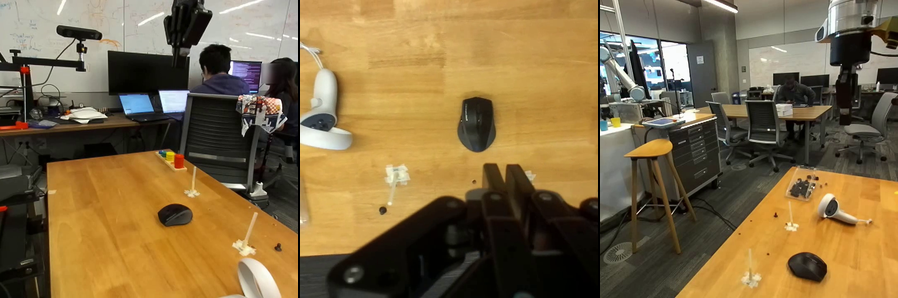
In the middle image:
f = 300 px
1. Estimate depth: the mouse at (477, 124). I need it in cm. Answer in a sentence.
The camera is separated from the mouse at (477, 124) by 55 centimeters.
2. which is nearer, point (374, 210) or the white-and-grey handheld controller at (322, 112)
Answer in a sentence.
In the depth comparison of point (374, 210) and the white-and-grey handheld controller at (322, 112), the closer one is the white-and-grey handheld controller at (322, 112).
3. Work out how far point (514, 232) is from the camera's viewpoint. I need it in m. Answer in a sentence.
The camera is separated from point (514, 232) by 0.10 meters.
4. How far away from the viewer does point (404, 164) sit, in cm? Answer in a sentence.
The depth of point (404, 164) is 59 centimeters.
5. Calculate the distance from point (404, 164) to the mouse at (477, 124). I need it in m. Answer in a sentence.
Measured point to point, point (404, 164) and the mouse at (477, 124) are 0.16 meters apart.
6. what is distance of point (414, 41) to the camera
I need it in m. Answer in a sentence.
Along the camera's viewing axis, point (414, 41) is 0.53 meters out.
